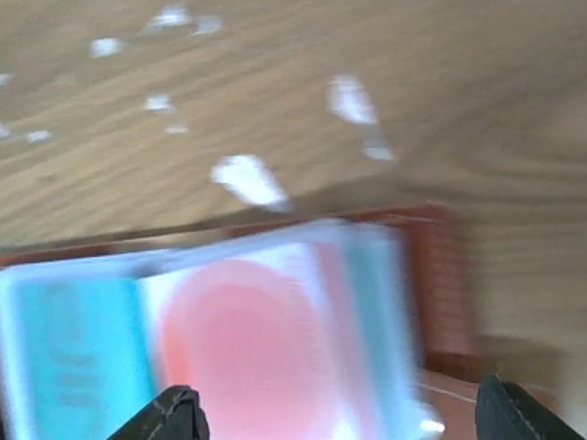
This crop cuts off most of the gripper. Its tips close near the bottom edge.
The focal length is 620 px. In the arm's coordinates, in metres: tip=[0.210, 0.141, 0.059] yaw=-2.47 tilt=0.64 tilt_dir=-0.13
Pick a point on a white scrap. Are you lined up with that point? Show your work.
White scrap: pixel (245, 175)
Spot straight below the gripper: (442, 350)
Offset right in the image ≈ -0.052 m
Offset up in the image ≈ 0.040 m
Image right, in the arm's axes = (cos(yaw), sin(yaw)) = (cos(-2.47), sin(-2.47)) = (-0.783, -0.622)
Image up, in the arm's axes = (-sin(yaw), cos(yaw)) = (0.622, -0.783)
Move = offset right × image right + offset up × image up = -0.052 × (-0.783, -0.622) + 0.040 × (0.622, -0.783) = (0.066, 0.001) m
Target = tip + move = (0.210, 0.141) + (0.066, 0.001) = (0.276, 0.142) m
Length of the move = √(0.066² + 0.001²) = 0.066 m
Lined up (within 0.02 m)? 0.066 ≥ 0.02, so no
